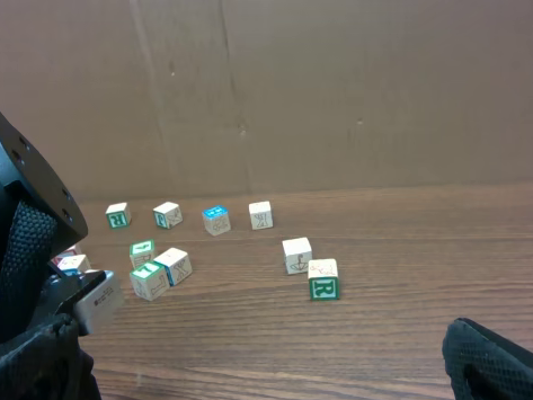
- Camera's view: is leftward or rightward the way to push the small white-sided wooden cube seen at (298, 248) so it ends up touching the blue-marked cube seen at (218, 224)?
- leftward
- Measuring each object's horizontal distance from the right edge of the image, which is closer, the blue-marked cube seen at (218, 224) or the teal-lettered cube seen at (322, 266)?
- the teal-lettered cube
